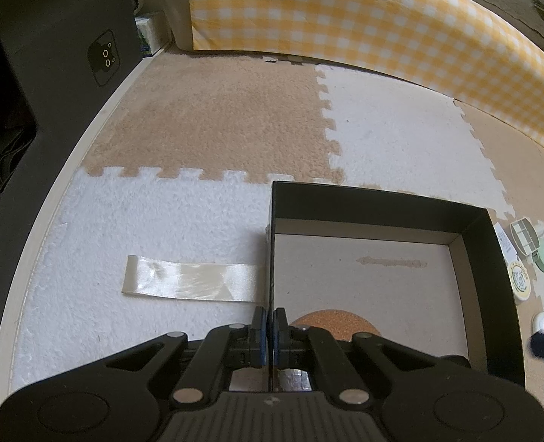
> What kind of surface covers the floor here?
interlocking brown and white foam tiles
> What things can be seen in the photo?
An open box with dark sides, a pale shiny ribbon, a yellow checked cloth, foam mats, and some small round items at the right.
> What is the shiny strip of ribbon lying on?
a white foam mat
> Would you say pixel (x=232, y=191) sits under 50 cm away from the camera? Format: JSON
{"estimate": true}
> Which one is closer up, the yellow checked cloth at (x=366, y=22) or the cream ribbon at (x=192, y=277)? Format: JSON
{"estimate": "cream ribbon"}
